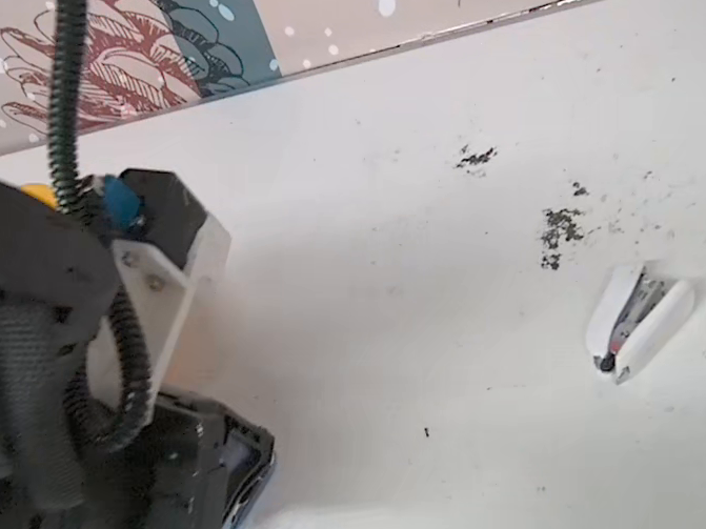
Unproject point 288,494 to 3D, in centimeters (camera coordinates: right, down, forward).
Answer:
(-3.6, 12.4, 39.1)

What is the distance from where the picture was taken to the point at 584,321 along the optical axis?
1.310 ft

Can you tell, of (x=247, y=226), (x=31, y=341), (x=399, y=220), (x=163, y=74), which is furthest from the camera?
(x=163, y=74)

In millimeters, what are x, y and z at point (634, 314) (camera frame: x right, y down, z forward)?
(145, 26, 365)

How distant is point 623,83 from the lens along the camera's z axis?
50.7 centimetres

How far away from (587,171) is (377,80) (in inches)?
8.18

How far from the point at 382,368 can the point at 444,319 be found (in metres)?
0.05

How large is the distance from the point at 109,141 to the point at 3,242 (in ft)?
1.79

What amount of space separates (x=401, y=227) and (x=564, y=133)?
0.414 feet

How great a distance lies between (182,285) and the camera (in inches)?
11.12

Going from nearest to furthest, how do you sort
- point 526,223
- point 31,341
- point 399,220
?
point 31,341 < point 526,223 < point 399,220

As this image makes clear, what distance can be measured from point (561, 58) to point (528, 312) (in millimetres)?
218

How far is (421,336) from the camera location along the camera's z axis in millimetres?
430

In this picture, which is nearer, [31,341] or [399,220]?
[31,341]

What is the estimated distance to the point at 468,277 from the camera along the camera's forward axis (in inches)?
17.56

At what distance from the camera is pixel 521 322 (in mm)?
413

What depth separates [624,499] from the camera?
13.03 inches

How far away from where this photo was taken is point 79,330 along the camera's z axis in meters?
0.18

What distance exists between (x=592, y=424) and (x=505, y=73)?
0.29 metres

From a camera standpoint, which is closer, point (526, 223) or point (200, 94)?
point (526, 223)

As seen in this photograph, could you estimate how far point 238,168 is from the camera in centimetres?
59.5

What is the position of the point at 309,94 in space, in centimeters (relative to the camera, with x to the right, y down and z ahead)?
(-3.7, -13.3, 62.7)

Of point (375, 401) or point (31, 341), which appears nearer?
point (31, 341)
